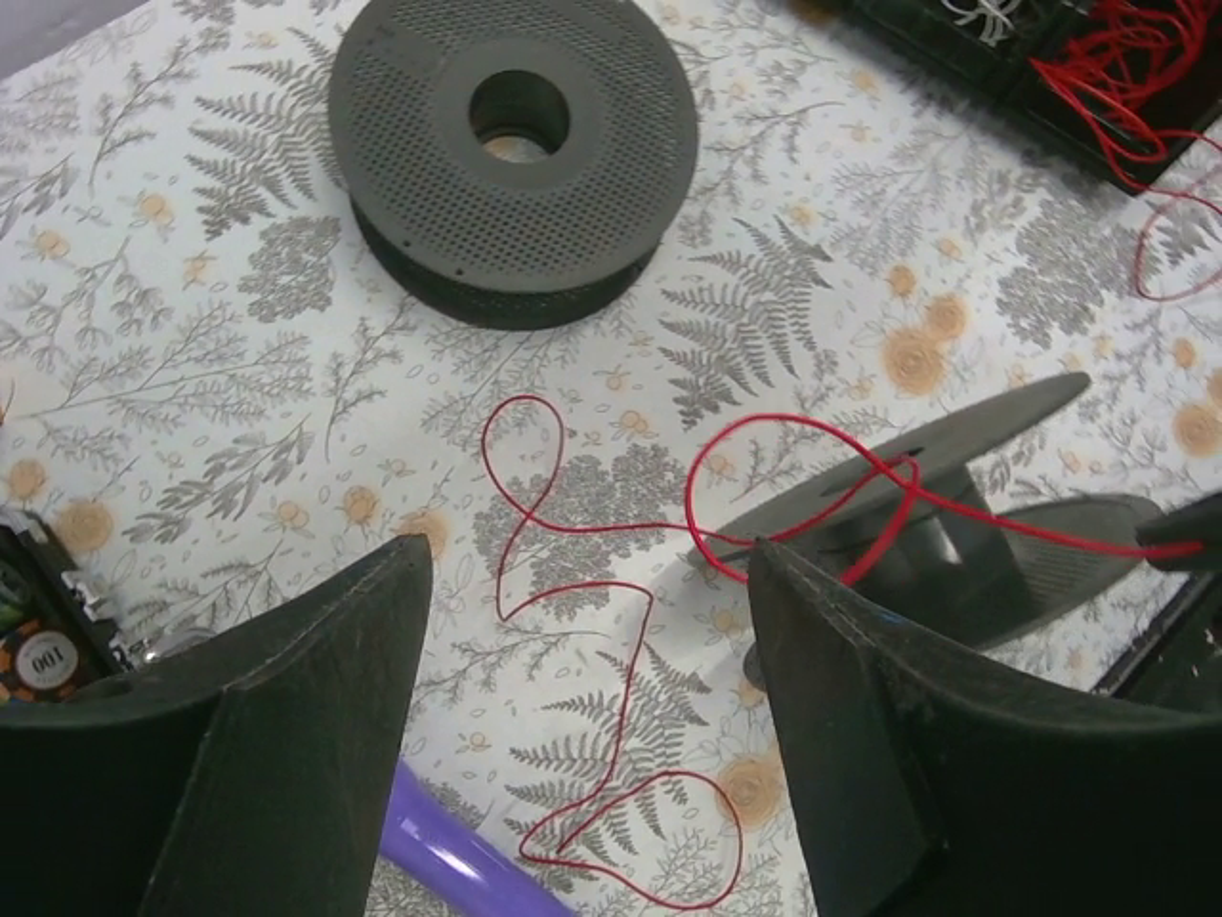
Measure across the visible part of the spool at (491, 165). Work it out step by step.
Physical size: about 18.9 cm
Edges: (338, 165), (694, 165)
Size in the image = 694 - 338 = 356 px
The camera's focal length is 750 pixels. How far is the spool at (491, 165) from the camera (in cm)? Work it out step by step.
Depth = focal length * physical size / size in the image = 750 * 18.9 / 356 = 39.8 cm
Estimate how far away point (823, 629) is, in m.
0.104
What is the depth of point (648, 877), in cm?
41.7
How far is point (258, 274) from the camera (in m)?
0.430
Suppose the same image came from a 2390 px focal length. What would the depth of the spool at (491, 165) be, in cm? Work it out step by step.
Depth = focal length * physical size / size in the image = 2390 * 18.9 / 356 = 126.9 cm
